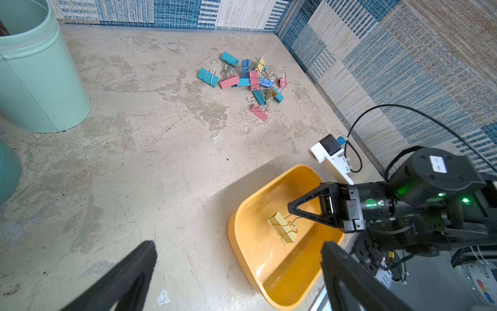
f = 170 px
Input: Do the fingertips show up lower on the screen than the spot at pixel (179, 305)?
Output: No.
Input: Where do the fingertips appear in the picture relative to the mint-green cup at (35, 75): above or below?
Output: In the picture, the fingertips are below the mint-green cup at (35, 75).
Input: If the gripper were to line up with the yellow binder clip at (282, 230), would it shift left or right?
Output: Right, judging by the image.
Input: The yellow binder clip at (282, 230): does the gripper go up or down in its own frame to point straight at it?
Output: Move the gripper down.
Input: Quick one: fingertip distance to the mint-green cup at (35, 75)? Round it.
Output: Around 30 cm, I'd say.
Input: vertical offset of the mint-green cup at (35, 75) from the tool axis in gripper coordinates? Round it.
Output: Move 7 cm up.
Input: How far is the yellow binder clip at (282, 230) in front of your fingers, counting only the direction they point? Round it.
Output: 17 cm in the pointing direction.
